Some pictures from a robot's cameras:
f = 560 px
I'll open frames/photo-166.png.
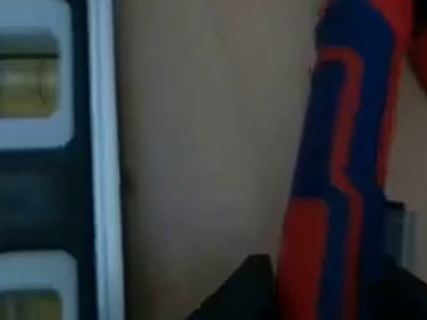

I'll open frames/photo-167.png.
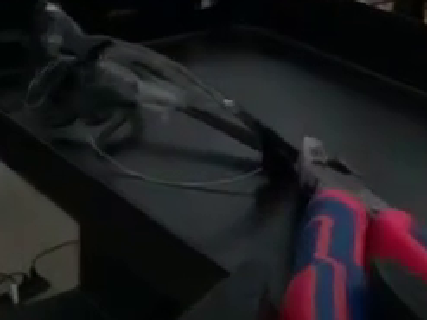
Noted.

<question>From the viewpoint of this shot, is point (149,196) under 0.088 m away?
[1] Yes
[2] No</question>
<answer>2</answer>
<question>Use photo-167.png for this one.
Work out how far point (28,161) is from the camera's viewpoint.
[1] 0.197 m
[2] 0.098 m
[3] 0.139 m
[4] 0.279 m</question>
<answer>1</answer>
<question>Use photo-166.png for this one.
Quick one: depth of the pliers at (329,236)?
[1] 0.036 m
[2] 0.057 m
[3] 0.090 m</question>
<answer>3</answer>
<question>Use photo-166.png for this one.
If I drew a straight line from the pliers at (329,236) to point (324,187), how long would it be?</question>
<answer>0.008 m.</answer>
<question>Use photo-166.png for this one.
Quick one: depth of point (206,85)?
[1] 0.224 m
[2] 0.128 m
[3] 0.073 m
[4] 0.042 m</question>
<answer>2</answer>
